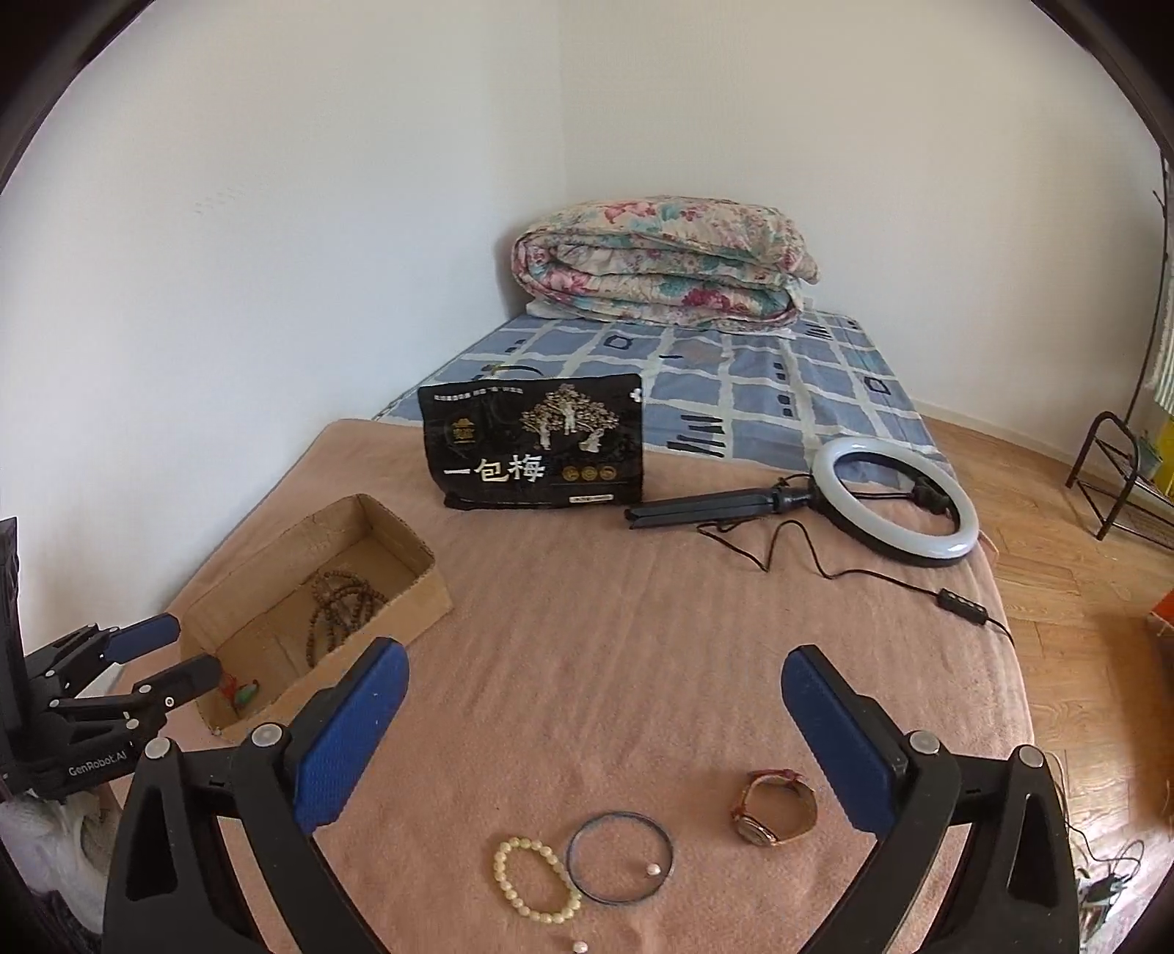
Were the wristwatch exchanged with an item placed at the very middle of the picture, in which direction, left or right, would the wristwatch be carried?
A) right
B) left
Answer: B
Looking at this photo directly, which side of the picture is the wristwatch on, left or right?
A) right
B) left
Answer: A
